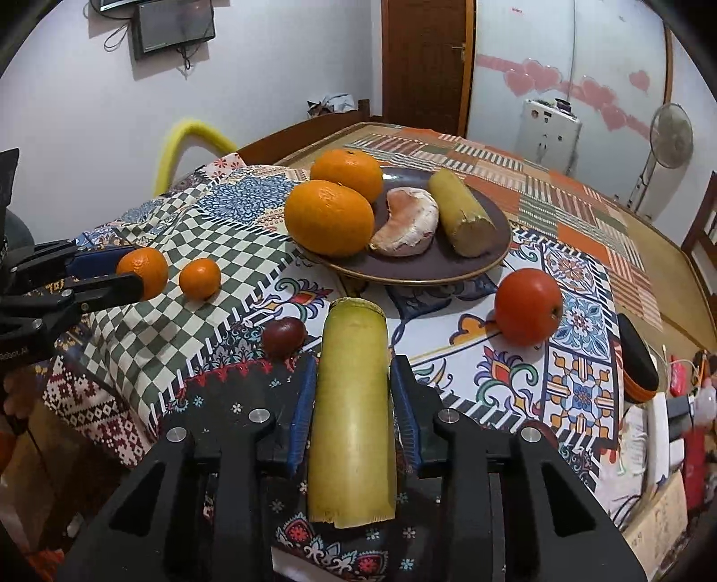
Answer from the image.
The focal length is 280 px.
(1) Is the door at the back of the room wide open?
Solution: No, it's closed.
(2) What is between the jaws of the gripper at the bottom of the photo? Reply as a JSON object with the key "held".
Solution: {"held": "pale green cylindrical stalk piece"}
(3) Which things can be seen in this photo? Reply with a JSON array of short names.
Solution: ["plate", "orange fruits", "peeled fruit segment", "red tomato", "dark red round fruit", "pale green stalk piece", "patterned tablecloth", "fan", "door", "robot grippers"]
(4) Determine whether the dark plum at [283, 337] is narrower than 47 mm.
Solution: yep
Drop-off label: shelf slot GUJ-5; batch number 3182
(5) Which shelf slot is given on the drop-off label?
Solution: GUJ-5
